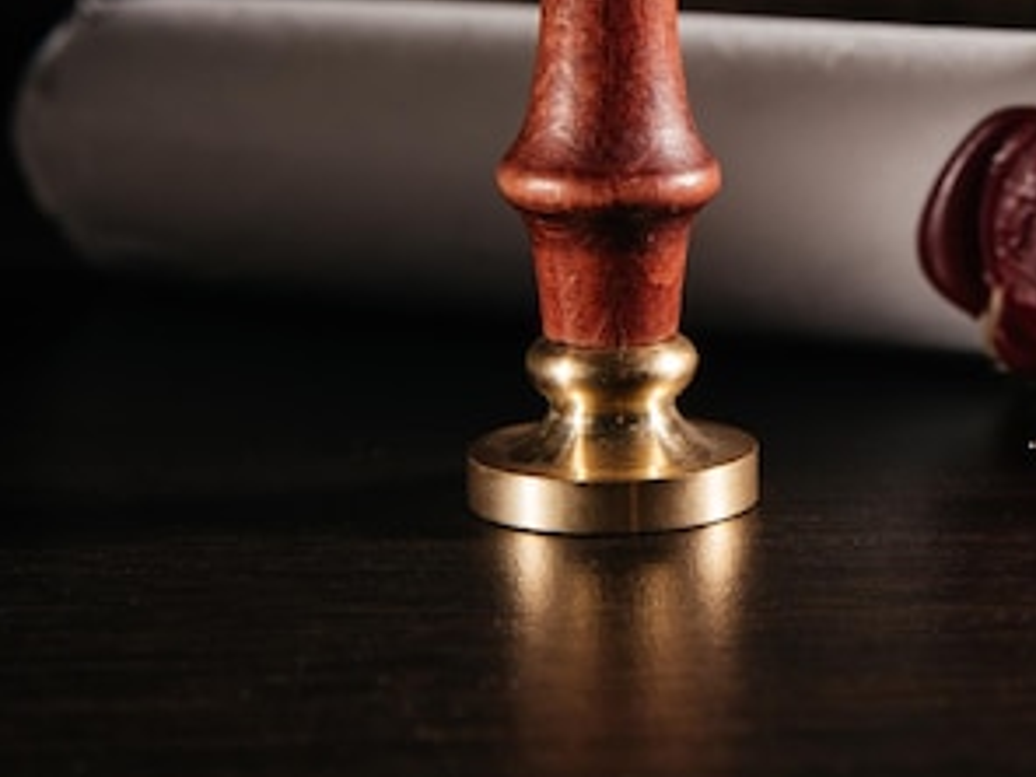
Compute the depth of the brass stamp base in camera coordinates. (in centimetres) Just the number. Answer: 40.1
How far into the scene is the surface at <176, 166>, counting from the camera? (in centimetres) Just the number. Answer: 48.7
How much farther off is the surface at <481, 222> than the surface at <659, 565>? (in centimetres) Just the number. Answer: 8.2
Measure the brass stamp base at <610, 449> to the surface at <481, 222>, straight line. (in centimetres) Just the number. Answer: 7.3
